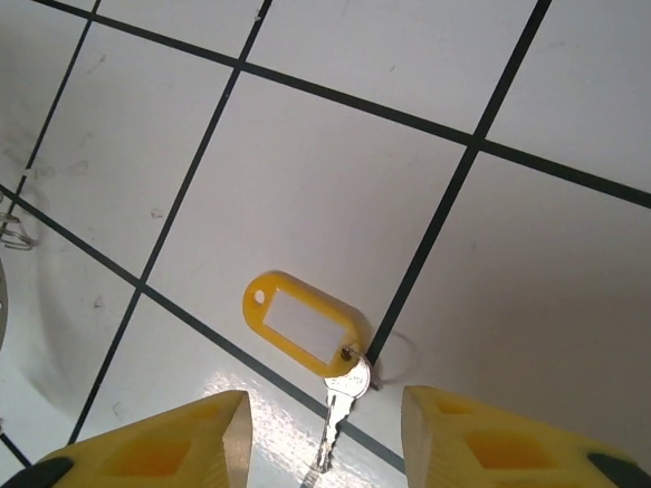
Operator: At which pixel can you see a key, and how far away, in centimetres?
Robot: <338, 407>, 14.3 cm
